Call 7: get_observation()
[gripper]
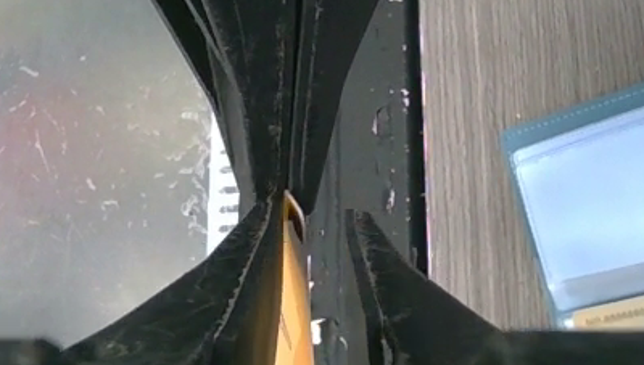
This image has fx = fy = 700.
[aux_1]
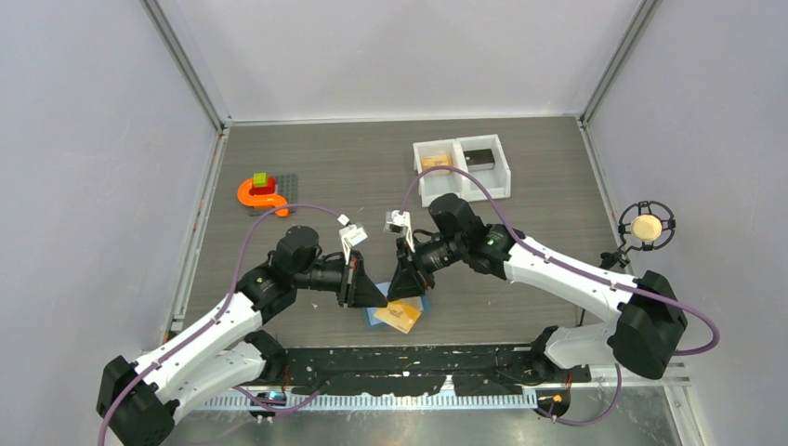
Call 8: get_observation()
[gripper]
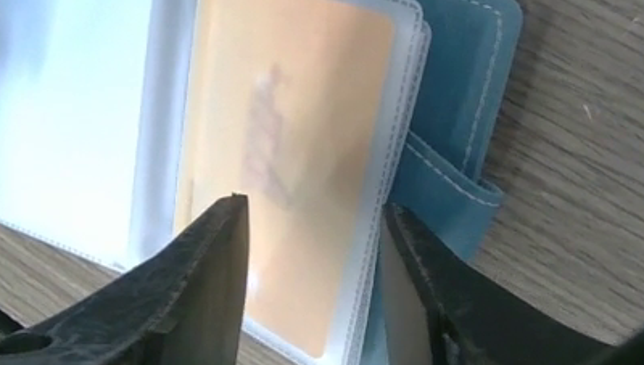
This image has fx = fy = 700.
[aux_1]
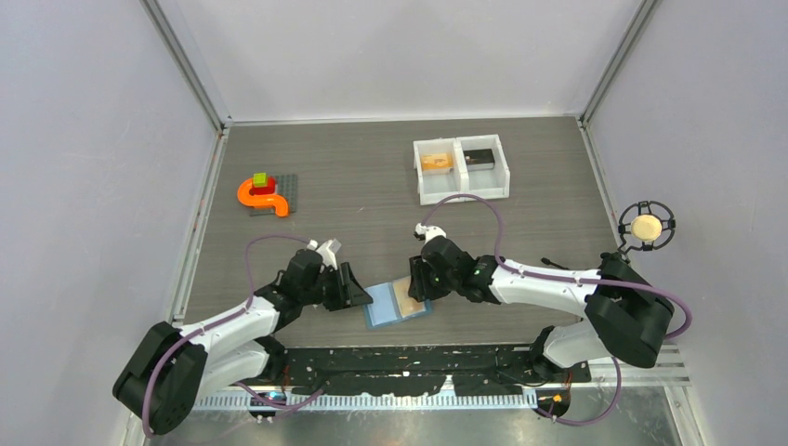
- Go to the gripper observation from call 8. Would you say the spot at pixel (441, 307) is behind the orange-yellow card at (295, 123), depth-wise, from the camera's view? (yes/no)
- No.
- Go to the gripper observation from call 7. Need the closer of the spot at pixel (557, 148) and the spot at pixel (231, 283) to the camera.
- The spot at pixel (231, 283).
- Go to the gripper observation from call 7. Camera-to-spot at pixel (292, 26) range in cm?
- Around 12.1 centimetres.
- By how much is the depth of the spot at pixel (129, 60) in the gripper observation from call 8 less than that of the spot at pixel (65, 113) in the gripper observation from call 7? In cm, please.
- 31.2 centimetres.
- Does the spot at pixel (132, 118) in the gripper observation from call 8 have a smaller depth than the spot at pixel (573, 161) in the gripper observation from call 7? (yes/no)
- Yes.
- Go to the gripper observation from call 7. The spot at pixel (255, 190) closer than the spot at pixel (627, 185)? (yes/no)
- Yes.
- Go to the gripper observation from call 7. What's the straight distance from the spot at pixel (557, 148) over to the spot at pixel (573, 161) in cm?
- Around 0.9 centimetres.
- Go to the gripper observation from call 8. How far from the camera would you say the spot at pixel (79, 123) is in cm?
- Around 18.9 centimetres.
